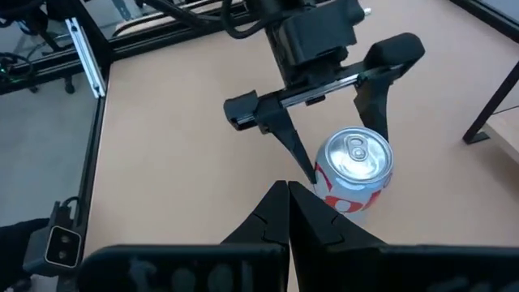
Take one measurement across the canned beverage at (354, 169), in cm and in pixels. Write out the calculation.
True size: about 5.8 cm
Opposite edges: (320, 148), (382, 188)
Apparent size = sqrt((382 - 320)^2 + (188 - 148)^2) = 74 px
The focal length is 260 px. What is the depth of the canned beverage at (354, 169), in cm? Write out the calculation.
Depth = focal length * true size / apparent size = 260 * 5.8 / 74 = 20.4 cm
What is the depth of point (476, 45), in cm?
45.2
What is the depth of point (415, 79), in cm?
42.6
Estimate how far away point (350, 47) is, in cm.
49.7
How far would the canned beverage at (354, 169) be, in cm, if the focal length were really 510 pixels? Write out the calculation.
Depth = focal length * true size / apparent size = 510 * 5.8 / 74 = 40.0 cm
